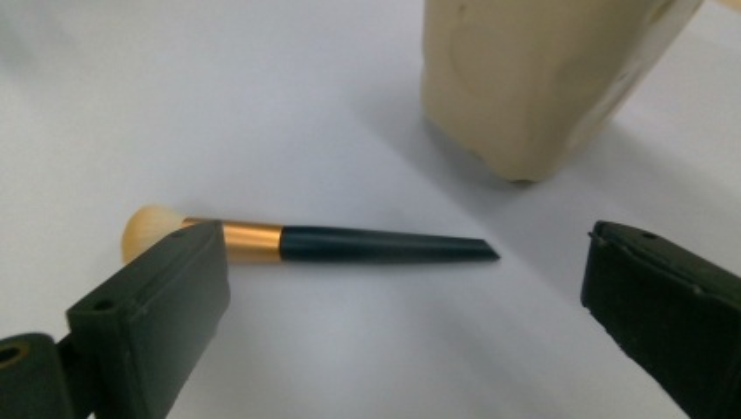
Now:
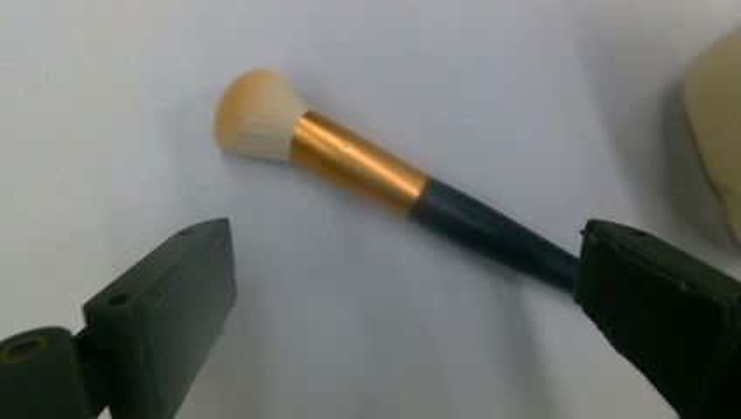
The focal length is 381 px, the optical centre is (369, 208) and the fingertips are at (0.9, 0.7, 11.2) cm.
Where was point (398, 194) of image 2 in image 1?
[265, 244]
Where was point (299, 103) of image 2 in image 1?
[179, 215]
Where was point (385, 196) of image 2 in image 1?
[258, 250]
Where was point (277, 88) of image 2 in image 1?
[158, 211]
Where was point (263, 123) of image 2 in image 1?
[153, 236]
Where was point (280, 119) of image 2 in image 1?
[166, 228]
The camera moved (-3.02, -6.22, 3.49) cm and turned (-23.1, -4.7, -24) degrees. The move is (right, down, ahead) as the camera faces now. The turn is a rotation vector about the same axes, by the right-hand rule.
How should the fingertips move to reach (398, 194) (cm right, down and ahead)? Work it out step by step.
In image 1: (265, 244)
Lens distortion: small
Corrected for the turn = (265, 244) rotated by (23.1, 4.7, 24) degrees = (319, 49)
Disparity in y = 49 - 194 = -145 px
Pixels from centre = 49 - 208 = -159 px
Depth = (focal length * move down - pixels from centre * move ahead) / disparity = (381 * (-6.22) - (-159) * 3.49) / (-145) = (-2369.82 - (-554.91)) / (-145) = -1814.91 / (-145) = 12.5 cm
Right of the camera = (x - centre x) * depth / focal length = (398 - 369) * 12.5 / 381 = 1.0 cm
Down from the camera = (y - centre y) * depth / focal length = (194 - 208) * 12.5 / 381 = -0.5 cm
From the fingertips = (right, down, depth) - fingertips = (1.0, -0.5, 12.5) - (0.9, 0.7, 11.2) = (0.1, -1.2, 1.3) cm
Between the fingers? no
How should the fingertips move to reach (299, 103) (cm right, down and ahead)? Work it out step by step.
In image 1: (179, 215)
Lens distortion: small
Corrected for the turn = (179, 215) rotated by (23.1, 4.7, 24) degrees = (244, -21)
Disparity in y = -21 - 103 = -124 px
Pixels from centre = -21 - 208 = -229 px
Depth = (focal length * move down - pixels from centre * move ahead) / disparity = (381 * (-6.22) - (-229) * 3.49) / (-124) = (-2369.82 - (-799.21)) / (-124) = -1570.61 / (-124) = 12.7 cm
Right of the camera = (x - centre x) * depth / focal length = (299 - 369) * 12.7 / 381 = -2.3 cm
Down from the camera = (y - centre y) * depth / focal length = (103 - 208) * 12.7 / 381 = -3.5 cm
From the fingertips = (right, down, depth) - fingertips = (-2.3, -3.5, 12.7) - (0.9, 0.7, 11.2) = (-3.2, -4.2, 1.5) cm
Between the fingers? no
